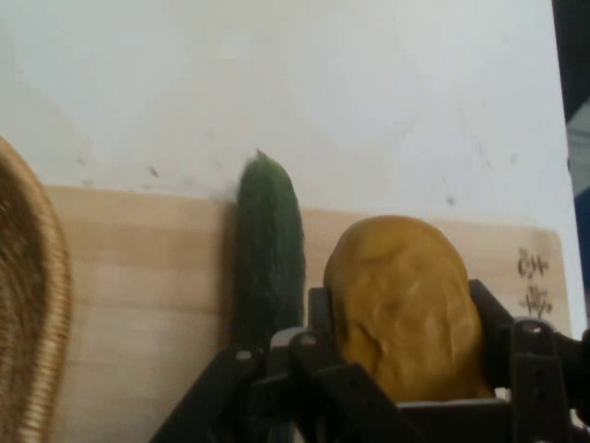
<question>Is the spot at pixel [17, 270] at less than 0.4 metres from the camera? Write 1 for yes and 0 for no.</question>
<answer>1</answer>
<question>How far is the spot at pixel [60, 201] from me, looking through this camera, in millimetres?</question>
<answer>271 millimetres</answer>
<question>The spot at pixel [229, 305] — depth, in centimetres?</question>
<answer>25.9 centimetres</answer>
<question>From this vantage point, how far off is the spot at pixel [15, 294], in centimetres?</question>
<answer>25.0 centimetres</answer>
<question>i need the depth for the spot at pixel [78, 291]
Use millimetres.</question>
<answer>254 millimetres</answer>
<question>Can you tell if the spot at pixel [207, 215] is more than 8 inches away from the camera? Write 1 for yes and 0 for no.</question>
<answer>1</answer>
